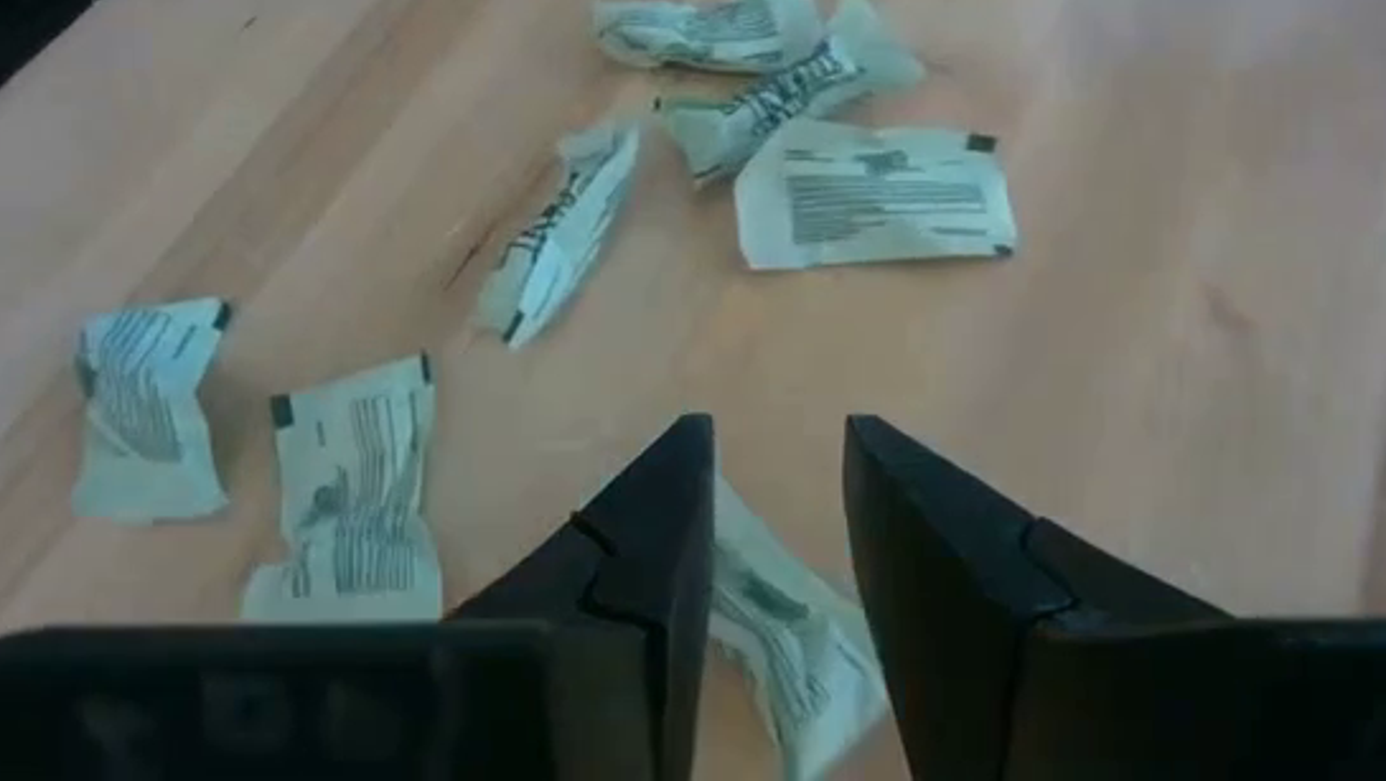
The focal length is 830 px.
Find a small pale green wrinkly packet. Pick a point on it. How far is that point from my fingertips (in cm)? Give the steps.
Where the fingertips would meet: at (799, 460), depth ≈ 10.9 cm
Small pale green wrinkly packet: at (754, 34), depth ≈ 19.8 cm
Forward = object depth - fingertip depth = 19.8 - 10.9 = 8.9 cm
Right of the fingertips ≈ -0.2 cm
Down from the fingertips ≈ -8.6 cm
Straight-line distance = √(forward² + right² + down²) = √(8.9² + (-0.2)² + (-8.6)²) = 12.4 cm
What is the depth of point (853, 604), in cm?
14.8
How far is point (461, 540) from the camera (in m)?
0.15
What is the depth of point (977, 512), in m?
0.08
